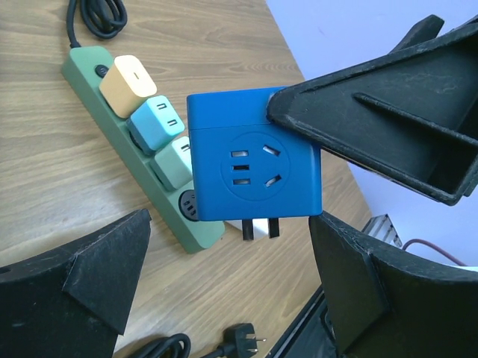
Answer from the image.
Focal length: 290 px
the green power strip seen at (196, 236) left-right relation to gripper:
Left
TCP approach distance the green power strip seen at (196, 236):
0.071 m
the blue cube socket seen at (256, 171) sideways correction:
Right 0.013 m
